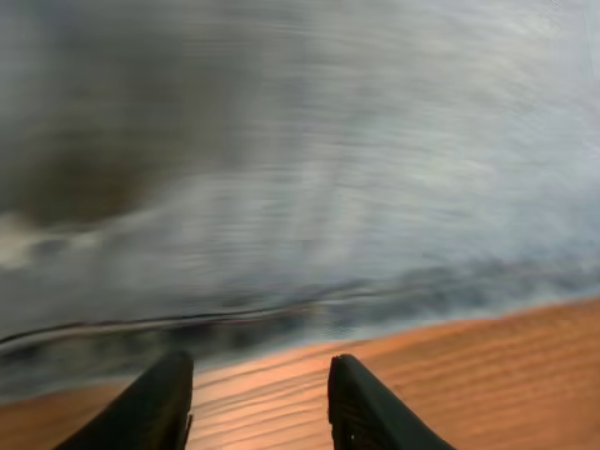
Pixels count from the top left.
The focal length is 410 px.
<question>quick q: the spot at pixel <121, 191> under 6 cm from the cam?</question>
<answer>No</answer>
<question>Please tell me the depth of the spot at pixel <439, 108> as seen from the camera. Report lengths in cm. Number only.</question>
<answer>16.3</answer>
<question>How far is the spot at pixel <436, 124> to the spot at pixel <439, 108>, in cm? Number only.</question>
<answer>0.6</answer>
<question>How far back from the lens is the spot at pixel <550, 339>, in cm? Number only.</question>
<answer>21.8</answer>
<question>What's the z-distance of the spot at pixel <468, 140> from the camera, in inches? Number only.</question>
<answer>6.7</answer>
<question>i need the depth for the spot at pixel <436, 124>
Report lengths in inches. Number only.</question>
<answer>6.5</answer>
